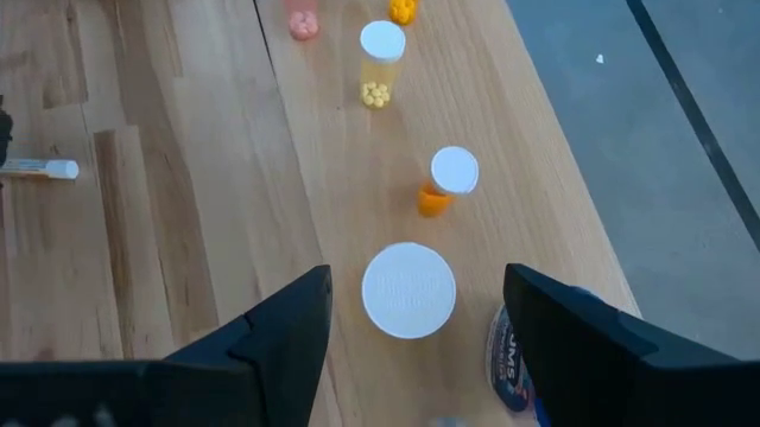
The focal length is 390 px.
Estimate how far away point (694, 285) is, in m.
1.340
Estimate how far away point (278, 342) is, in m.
0.066
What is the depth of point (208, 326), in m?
0.367
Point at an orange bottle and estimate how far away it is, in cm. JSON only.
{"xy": [455, 172], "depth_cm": 20.2}
